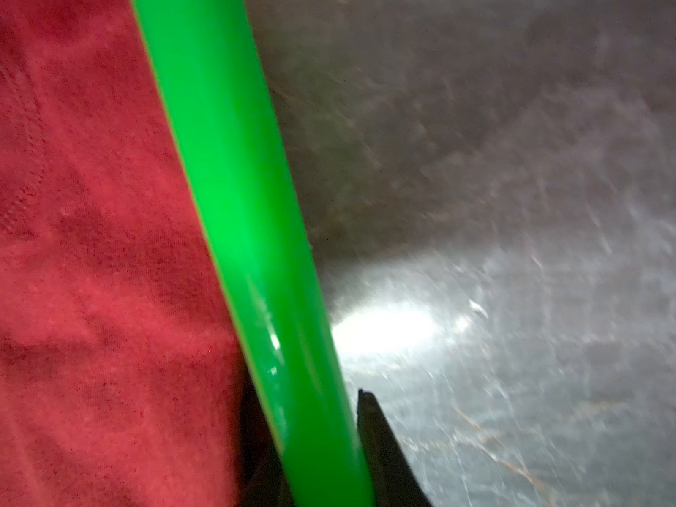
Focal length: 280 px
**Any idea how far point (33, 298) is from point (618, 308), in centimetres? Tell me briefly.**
The distance from point (33, 298) to point (618, 308) is 26.2 cm.

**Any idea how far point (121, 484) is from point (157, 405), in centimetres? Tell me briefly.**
The distance from point (121, 484) to point (157, 405) is 3.3 cm.

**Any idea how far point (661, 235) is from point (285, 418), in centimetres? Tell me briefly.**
The distance from point (661, 235) to point (285, 418) is 18.5 cm.

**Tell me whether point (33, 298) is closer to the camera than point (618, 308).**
yep

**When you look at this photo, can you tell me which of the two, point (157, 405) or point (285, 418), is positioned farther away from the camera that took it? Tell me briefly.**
Between point (157, 405) and point (285, 418), the greater distance from the camera belongs to point (157, 405).

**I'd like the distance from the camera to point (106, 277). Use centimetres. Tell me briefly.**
Point (106, 277) lies at roughly 9.8 cm from the camera.

